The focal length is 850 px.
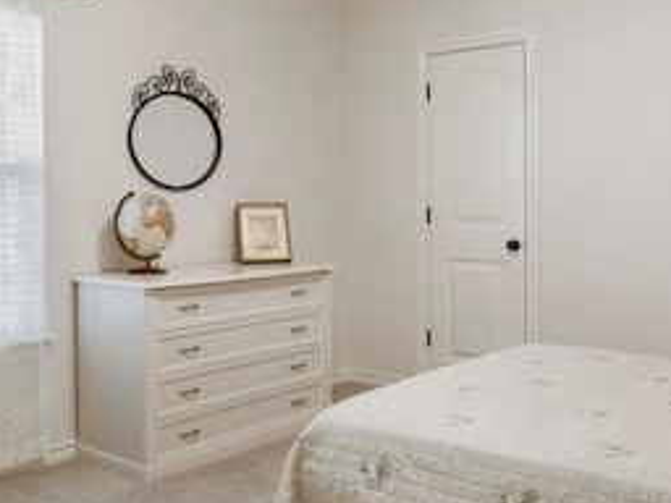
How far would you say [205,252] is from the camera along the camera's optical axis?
436 centimetres

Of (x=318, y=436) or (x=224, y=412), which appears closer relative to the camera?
(x=318, y=436)

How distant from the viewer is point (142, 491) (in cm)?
333

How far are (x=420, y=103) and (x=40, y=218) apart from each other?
2.33 m

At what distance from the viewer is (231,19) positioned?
4.44 meters

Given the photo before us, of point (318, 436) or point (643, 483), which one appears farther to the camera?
point (318, 436)

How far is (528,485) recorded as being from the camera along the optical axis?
6.73 feet

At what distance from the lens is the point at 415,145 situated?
491 cm

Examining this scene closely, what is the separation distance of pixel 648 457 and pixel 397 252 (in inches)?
120

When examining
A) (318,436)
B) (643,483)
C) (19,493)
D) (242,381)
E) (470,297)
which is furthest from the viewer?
(470,297)

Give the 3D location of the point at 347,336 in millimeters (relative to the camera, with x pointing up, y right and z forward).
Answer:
(-514, 62, 5263)

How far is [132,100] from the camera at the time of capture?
3.92m

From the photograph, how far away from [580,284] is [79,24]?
272 centimetres

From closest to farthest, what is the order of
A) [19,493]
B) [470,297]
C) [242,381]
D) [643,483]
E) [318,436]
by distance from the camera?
[643,483] → [318,436] → [19,493] → [242,381] → [470,297]

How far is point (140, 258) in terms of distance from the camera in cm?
381

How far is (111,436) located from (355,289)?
2037 millimetres

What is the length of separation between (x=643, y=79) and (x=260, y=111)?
1969 millimetres

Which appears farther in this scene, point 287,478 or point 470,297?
point 470,297

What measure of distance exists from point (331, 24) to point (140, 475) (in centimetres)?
294

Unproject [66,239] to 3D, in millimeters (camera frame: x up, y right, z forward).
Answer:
(56, -1192, 3684)

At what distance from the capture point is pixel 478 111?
4627 millimetres

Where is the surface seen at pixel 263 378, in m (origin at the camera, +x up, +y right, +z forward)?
(-0.58, -0.34, 3.97)

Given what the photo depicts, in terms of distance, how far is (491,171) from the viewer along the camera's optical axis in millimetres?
4607
